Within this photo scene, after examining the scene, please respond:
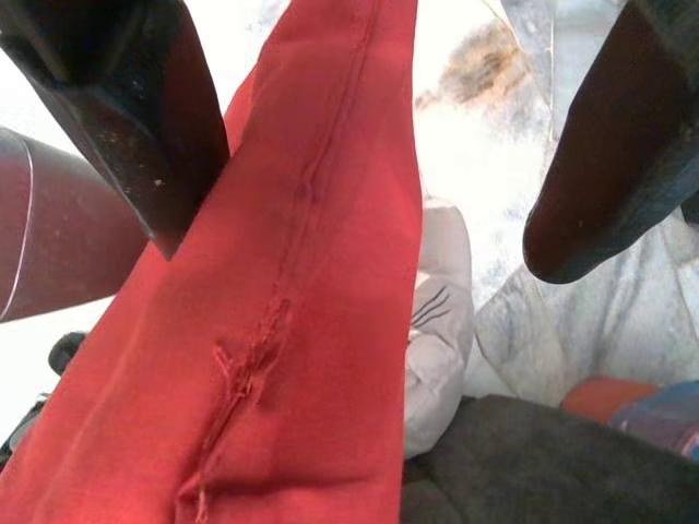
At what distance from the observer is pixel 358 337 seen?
7.7 centimetres

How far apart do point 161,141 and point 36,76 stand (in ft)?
0.06

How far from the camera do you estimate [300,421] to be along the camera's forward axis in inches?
2.61

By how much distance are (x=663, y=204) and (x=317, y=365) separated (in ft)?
0.19

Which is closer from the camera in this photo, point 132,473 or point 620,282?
point 132,473

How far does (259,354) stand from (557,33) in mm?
759

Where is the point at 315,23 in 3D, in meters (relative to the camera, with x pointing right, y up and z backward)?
(-0.009, 0.056, -0.104)

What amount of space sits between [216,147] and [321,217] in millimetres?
20

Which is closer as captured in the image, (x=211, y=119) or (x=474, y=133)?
(x=211, y=119)

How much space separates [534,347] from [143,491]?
699 millimetres

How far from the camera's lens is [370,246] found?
0.08m

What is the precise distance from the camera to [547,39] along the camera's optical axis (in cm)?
65.4

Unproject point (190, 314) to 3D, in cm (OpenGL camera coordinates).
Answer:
(-2.4, -0.8, -6.5)

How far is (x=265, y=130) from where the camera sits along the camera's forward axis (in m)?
0.08

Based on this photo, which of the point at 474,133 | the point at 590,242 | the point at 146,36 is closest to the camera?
the point at 146,36

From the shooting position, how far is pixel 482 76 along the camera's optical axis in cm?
64.4

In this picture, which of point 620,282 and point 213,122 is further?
point 620,282

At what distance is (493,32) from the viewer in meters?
0.64

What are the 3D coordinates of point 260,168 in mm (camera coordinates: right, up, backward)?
(-16, 16, -77)

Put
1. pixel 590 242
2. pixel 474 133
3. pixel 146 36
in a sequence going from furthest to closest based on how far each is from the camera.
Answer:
pixel 474 133 → pixel 590 242 → pixel 146 36

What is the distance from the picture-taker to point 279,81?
93 millimetres

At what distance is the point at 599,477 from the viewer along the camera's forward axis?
0.975ft

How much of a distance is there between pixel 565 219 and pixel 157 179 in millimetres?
74
